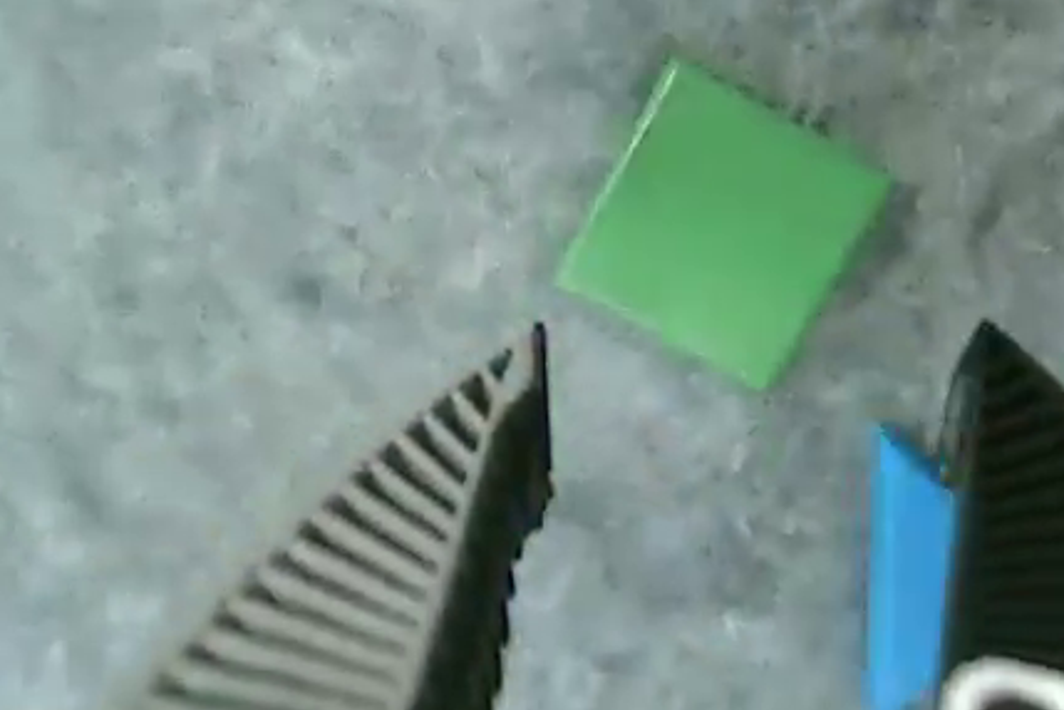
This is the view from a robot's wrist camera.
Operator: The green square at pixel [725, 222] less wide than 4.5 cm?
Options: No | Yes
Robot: Yes
